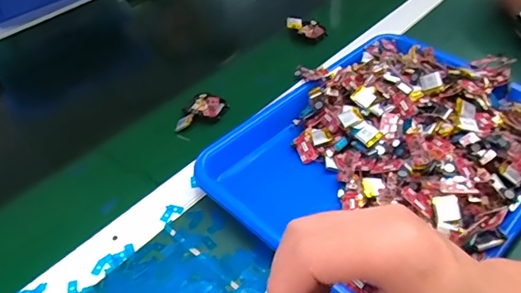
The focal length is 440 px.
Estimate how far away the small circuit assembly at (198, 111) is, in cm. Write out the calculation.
Opposite edges: (177, 121), (228, 106)
Actual size ≈ 6.1 cm
Size in pixels = √((228 − 177)² + (121 − 106)²) = 53 px
Depth = focal length × actual size ÷ size in pixels = 440 × 6.1 ÷ 53 = 50.6 cm
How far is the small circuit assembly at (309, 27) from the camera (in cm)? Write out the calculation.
Opposite edges: (288, 17), (326, 36)
Actual size ≈ 6.0 cm
Size in pixels = √((326 − 288)² + (36 − 17)²) = 42 px
Depth = focal length × actual size ÷ size in pixels = 440 × 6.0 ÷ 42 = 62.9 cm
